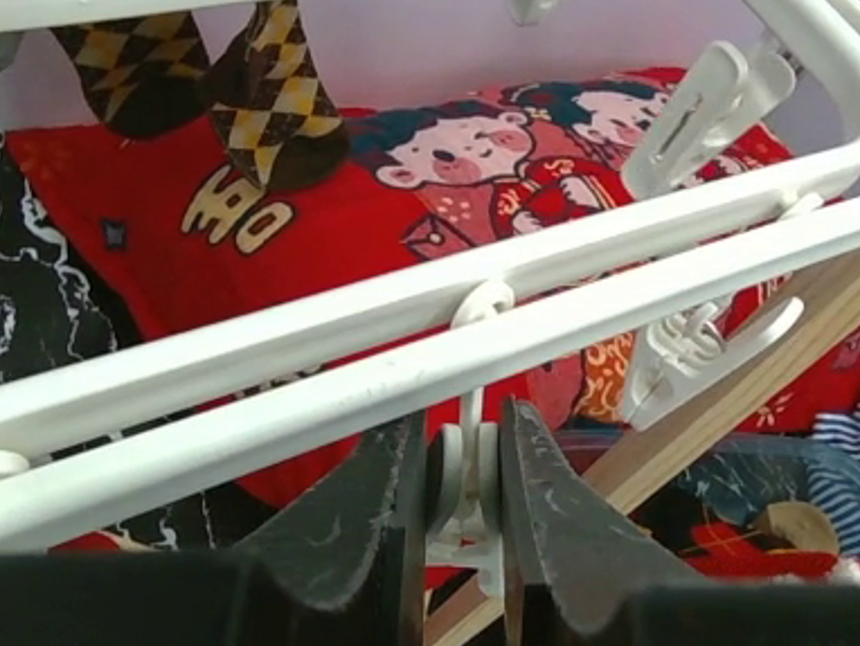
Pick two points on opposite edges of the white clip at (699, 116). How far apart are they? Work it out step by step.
Physical size: about 1.8 cm
Edge pixels: (676, 89), (726, 147)
Size in pixels = sqrt((726 - 676)^2 + (147 - 89)^2) = 77 px
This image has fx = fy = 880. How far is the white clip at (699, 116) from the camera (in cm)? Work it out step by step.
Distance from the camera = focal length * physical size / size in pixels = 880 * 1.8 / 77 = 20.6 cm
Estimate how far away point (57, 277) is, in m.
0.622
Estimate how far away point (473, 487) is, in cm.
13.5
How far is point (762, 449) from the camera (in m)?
0.773
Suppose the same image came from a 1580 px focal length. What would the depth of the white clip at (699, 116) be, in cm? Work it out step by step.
Distance from the camera = focal length * physical size / size in pixels = 1580 * 1.8 / 77 = 36.9 cm
